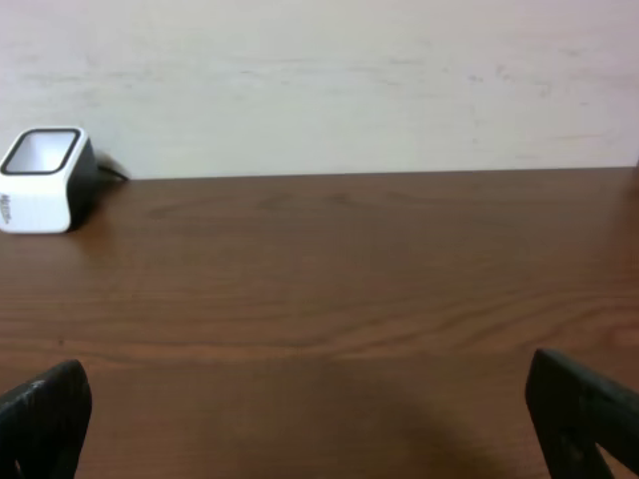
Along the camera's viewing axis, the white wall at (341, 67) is 53.3cm out.
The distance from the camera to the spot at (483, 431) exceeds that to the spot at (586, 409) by 18.9cm.
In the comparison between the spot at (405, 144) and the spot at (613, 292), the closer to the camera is the spot at (613, 292).
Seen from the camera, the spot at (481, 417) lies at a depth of 27.6cm.
